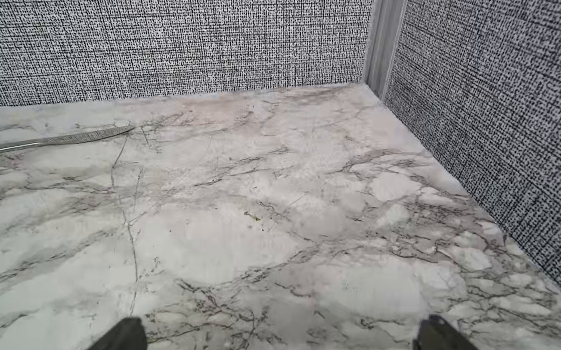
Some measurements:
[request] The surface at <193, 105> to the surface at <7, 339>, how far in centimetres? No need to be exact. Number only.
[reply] 34
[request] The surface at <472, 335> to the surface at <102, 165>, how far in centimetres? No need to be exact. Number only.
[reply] 40
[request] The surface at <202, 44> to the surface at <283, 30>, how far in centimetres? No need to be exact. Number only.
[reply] 14
